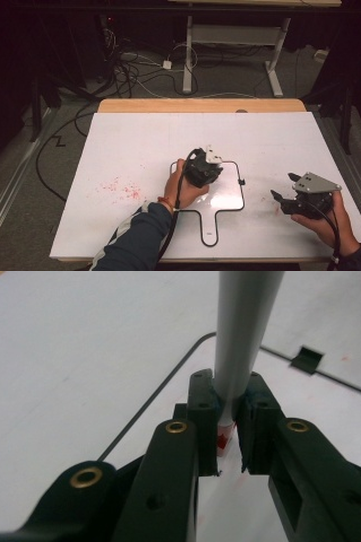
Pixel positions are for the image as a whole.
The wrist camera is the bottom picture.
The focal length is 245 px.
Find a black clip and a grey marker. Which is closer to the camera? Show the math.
Black clip: at (307, 359), depth ≈ 16.4 cm
Grey marker: at (245, 333), depth ≈ 6.5 cm
Depths: 6.5 < 16.4
Answer: grey marker
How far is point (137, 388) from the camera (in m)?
0.166
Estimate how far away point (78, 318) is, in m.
0.202
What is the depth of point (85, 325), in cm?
19.8
